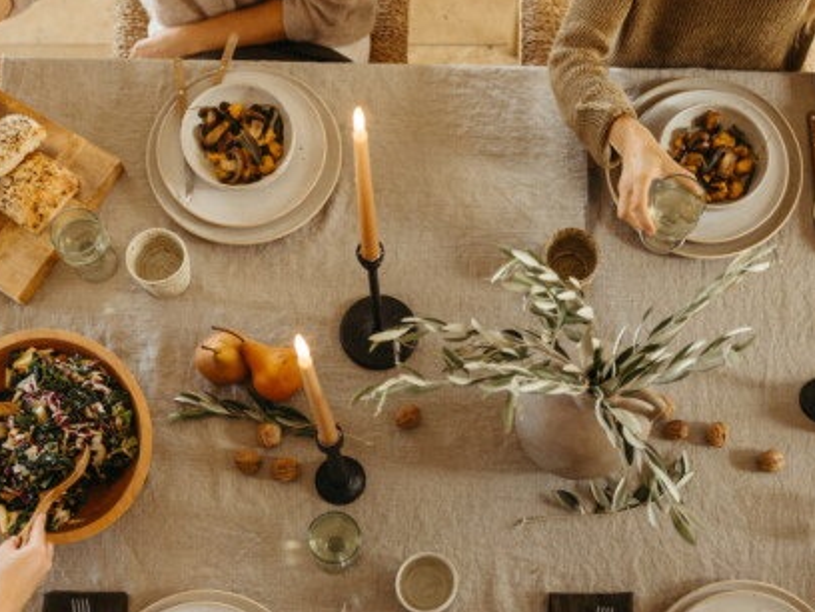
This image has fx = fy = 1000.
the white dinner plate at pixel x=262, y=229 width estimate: 27 centimeters
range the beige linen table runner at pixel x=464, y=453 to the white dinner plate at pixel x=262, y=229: 43 centimeters
